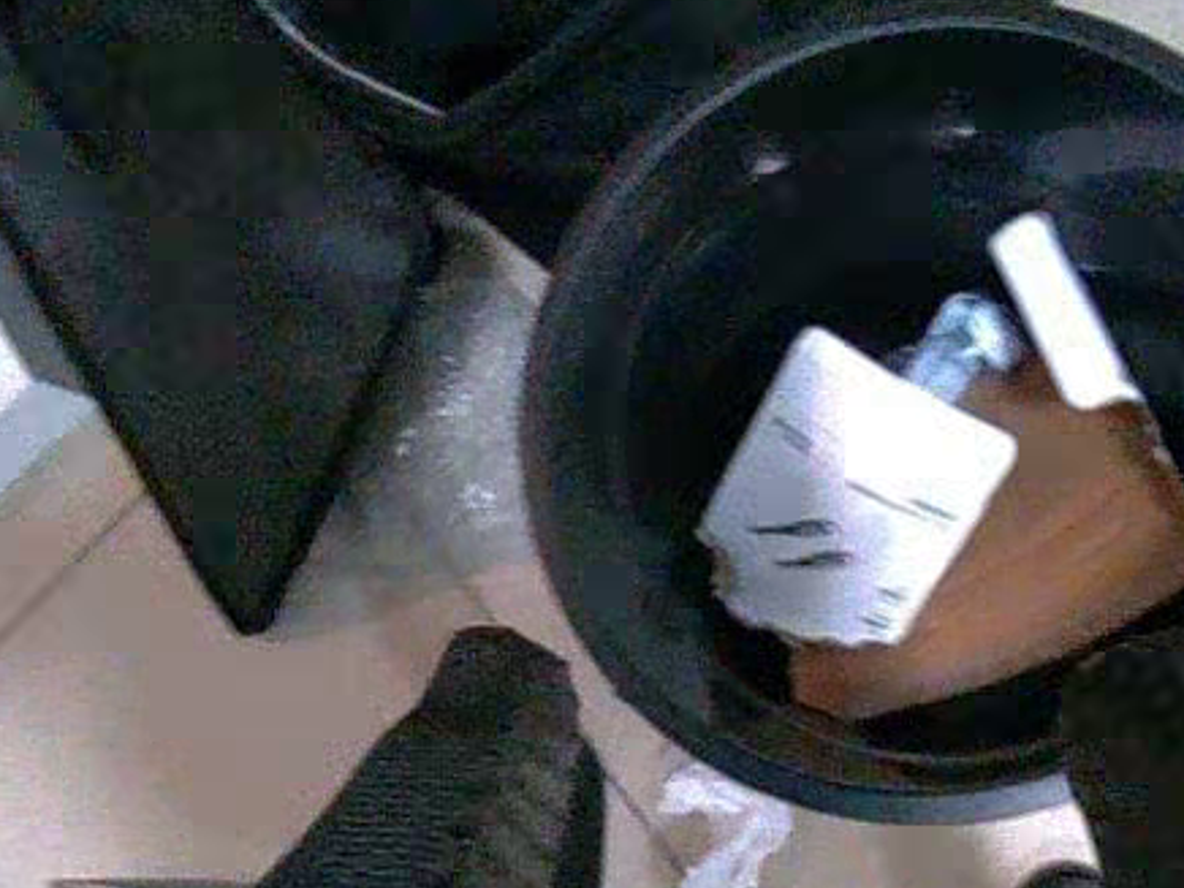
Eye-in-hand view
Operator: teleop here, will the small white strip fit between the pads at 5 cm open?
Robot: Yes
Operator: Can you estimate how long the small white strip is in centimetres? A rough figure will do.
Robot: 8
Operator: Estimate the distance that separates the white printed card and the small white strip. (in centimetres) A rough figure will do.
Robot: 10
